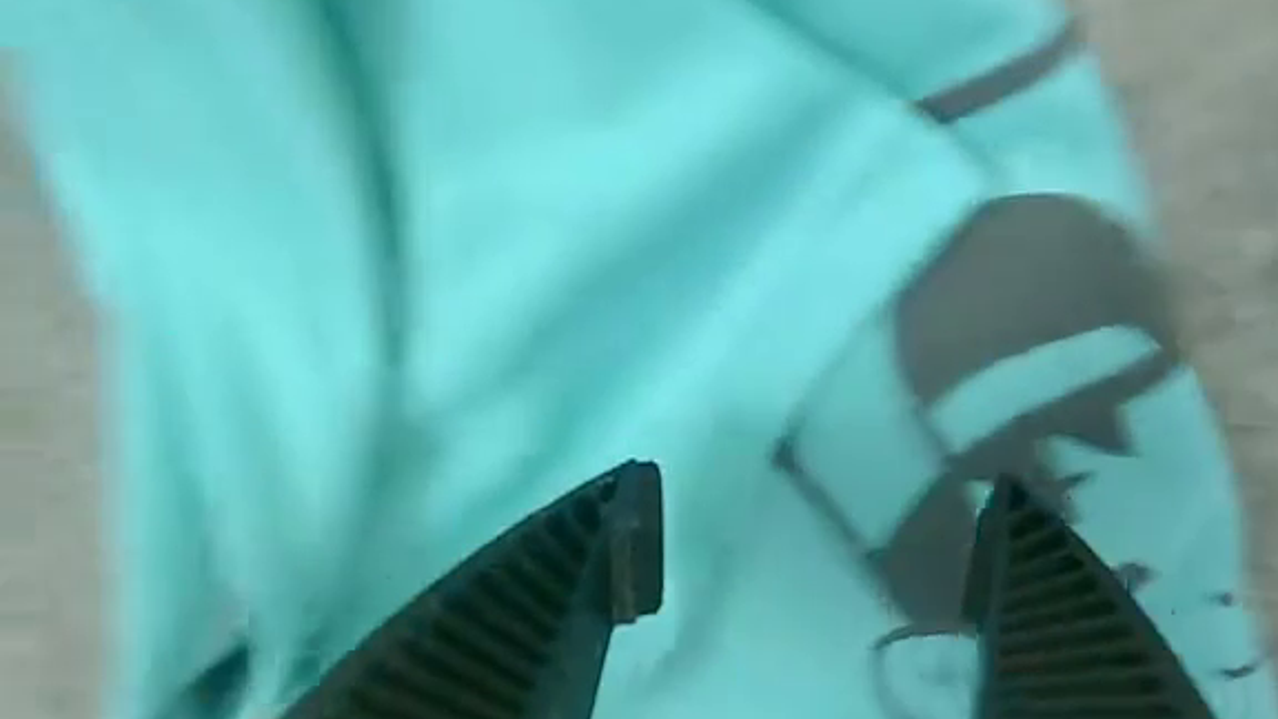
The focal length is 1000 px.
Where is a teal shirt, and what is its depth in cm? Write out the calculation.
Position in the image: (558, 132)
Opposite edges: (107, 330), (1168, 330)
Size in the image = 1168 - 107 = 1061 px
Actual size ≈ 14.6 cm
Distance from the camera = focal length * actual size / size in the image = 1000 * 14.6 / 1061 = 13.8 cm
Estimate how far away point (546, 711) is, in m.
0.090
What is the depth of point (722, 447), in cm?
14.0
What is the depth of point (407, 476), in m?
0.142
